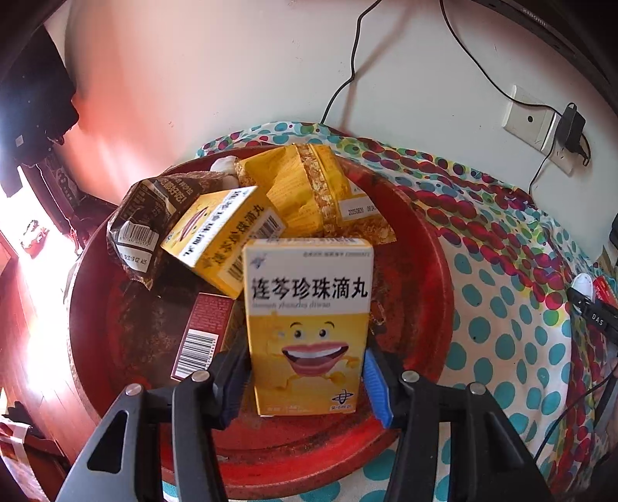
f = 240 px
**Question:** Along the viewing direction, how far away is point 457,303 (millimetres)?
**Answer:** 181

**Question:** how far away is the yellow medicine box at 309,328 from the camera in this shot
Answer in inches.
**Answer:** 3.6

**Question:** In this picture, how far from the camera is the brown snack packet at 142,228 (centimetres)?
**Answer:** 14.7

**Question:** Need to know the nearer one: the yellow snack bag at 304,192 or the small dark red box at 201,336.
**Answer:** small dark red box

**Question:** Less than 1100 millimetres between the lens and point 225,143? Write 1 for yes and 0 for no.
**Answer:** 1

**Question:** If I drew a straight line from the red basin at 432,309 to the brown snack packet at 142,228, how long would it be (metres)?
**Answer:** 0.221

